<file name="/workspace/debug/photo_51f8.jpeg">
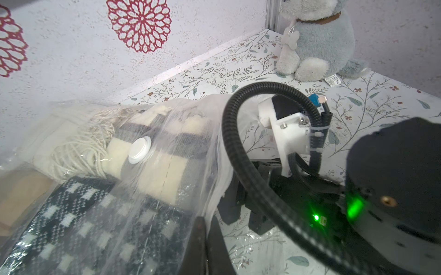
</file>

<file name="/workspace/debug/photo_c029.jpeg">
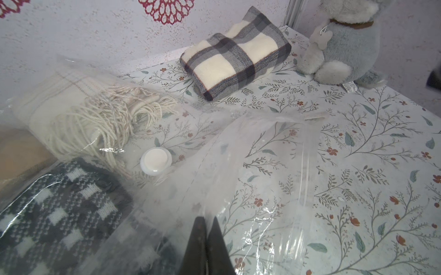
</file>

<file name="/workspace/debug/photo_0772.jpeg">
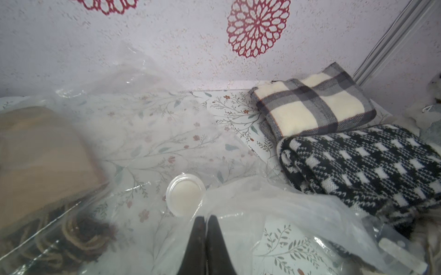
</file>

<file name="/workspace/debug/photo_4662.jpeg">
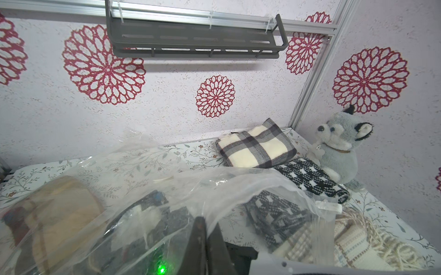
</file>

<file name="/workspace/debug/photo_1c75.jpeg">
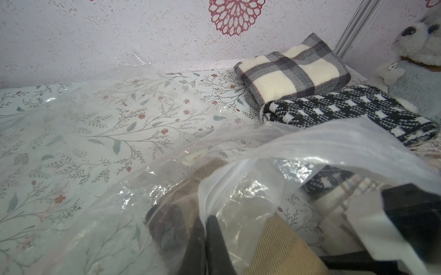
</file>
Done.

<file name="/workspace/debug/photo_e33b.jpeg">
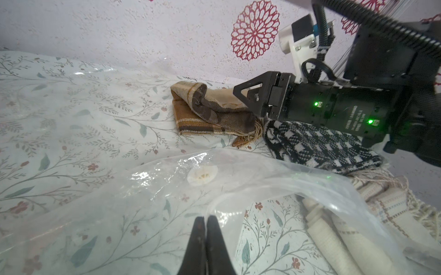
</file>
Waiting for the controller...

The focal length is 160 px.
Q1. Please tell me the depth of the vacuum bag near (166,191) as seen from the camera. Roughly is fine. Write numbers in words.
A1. two hundred fifty-eight millimetres

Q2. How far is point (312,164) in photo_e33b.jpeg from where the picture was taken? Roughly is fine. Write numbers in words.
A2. three hundred twenty-seven millimetres

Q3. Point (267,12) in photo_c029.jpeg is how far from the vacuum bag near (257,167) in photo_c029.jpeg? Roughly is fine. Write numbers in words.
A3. five hundred sixty-four millimetres

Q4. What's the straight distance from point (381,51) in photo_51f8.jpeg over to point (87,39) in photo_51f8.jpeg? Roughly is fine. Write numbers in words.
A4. seven hundred thirty-four millimetres

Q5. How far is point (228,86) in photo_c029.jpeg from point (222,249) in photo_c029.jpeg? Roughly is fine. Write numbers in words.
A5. three hundred thirty-one millimetres

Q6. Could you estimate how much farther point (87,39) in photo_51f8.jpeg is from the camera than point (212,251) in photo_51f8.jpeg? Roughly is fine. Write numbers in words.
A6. three hundred thirteen millimetres

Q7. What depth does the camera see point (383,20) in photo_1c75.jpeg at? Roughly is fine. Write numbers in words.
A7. five hundred twenty-two millimetres

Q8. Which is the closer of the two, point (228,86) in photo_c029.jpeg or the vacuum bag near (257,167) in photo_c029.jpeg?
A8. the vacuum bag near (257,167) in photo_c029.jpeg

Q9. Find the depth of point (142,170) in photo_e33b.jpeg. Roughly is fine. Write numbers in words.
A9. two hundred sixty-seven millimetres

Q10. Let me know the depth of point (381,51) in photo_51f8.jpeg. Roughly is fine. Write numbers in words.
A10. three hundred ninety-six millimetres

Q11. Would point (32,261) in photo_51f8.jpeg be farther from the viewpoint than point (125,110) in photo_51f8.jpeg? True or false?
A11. false

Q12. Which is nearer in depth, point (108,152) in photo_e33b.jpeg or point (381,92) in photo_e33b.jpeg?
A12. point (381,92) in photo_e33b.jpeg

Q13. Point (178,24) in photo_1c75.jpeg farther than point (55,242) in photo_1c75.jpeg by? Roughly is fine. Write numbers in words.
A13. two hundred twenty-seven millimetres

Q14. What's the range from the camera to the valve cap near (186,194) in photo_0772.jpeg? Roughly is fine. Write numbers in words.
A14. two hundred fifty-seven millimetres

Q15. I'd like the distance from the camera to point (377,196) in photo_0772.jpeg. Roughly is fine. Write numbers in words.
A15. two hundred two millimetres

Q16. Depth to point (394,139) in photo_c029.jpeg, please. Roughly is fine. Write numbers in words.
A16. three hundred twenty-one millimetres

